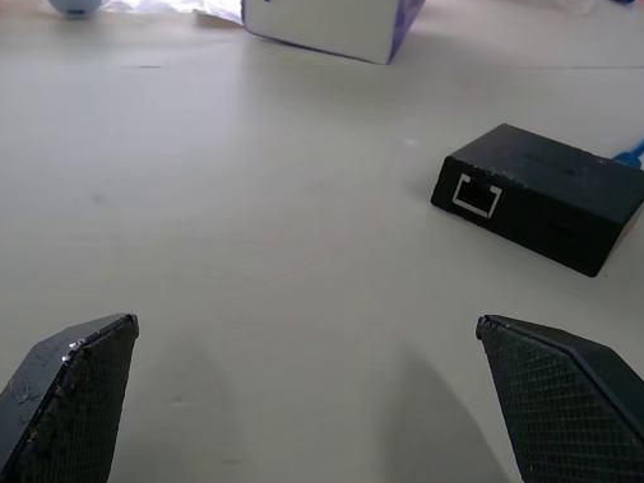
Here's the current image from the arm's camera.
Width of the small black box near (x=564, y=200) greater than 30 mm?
yes
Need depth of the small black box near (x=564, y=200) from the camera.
154 mm
